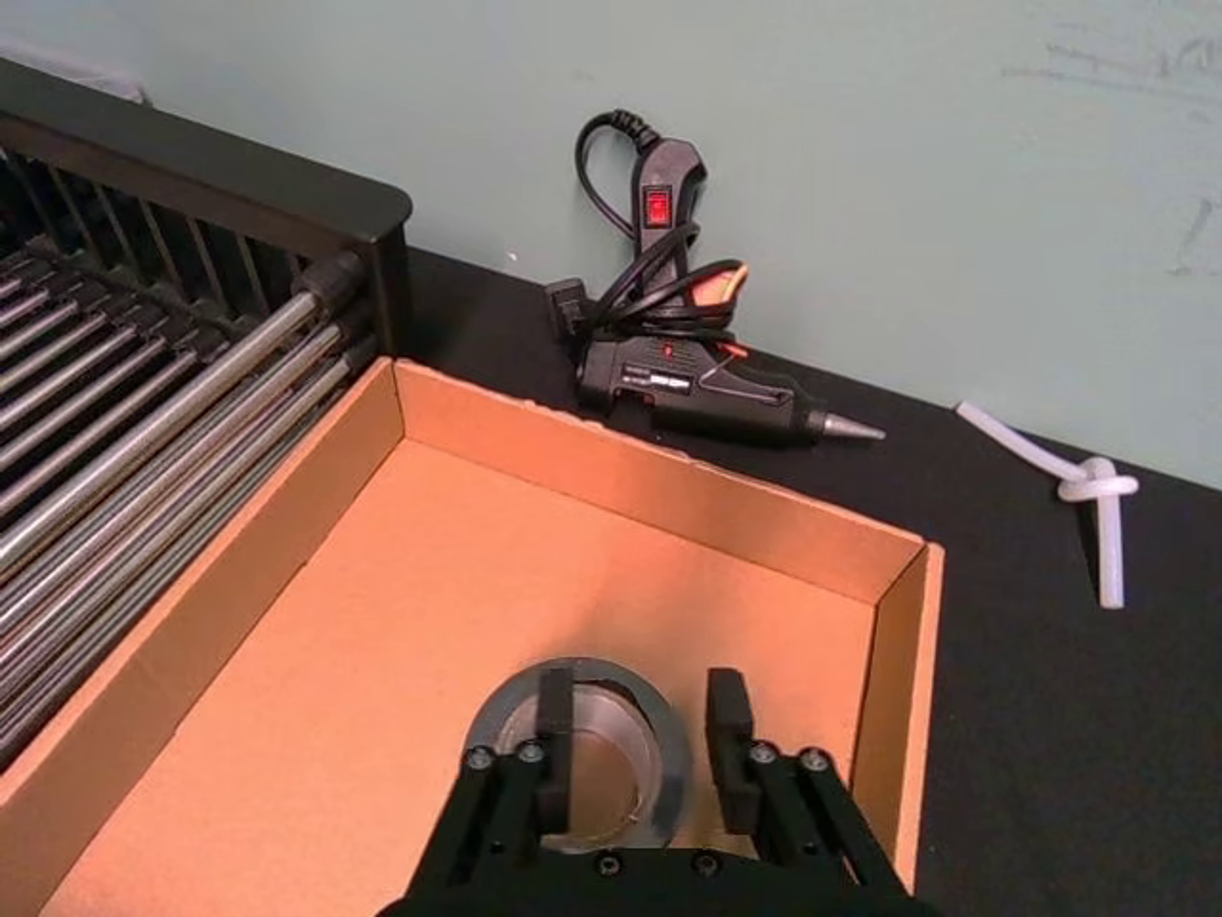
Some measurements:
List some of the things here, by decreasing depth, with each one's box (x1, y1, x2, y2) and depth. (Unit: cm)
- cardboard box: [0, 361, 941, 917]; 22.0 cm
- gray tape roll: [466, 657, 693, 852]; 21.1 cm

